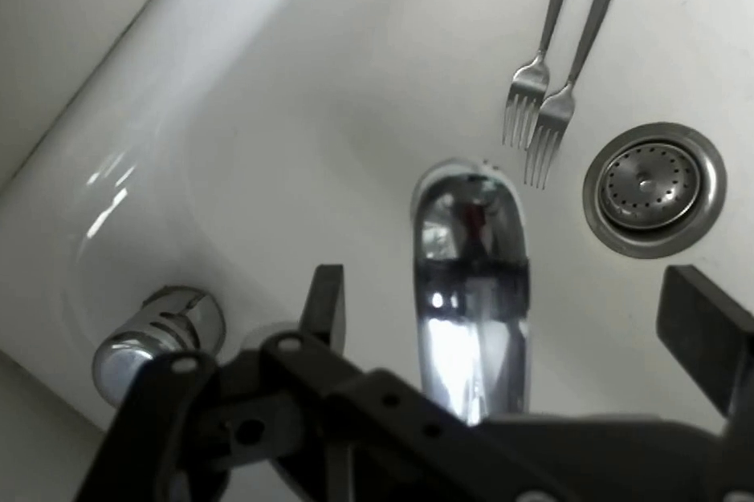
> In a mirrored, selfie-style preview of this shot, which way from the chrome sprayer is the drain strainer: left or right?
left
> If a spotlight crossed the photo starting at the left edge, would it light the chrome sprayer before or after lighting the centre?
before
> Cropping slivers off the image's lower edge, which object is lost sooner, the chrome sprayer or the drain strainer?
the chrome sprayer
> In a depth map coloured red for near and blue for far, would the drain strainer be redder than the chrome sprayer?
no
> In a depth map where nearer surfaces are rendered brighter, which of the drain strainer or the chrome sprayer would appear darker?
the drain strainer
